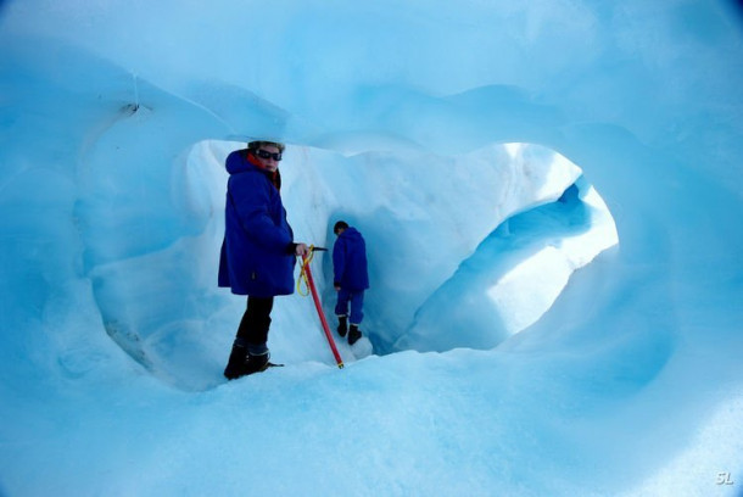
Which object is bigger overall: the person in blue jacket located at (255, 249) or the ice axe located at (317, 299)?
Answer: the person in blue jacket
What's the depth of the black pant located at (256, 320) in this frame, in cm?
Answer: 380 cm
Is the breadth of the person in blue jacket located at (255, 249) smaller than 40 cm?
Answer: nope
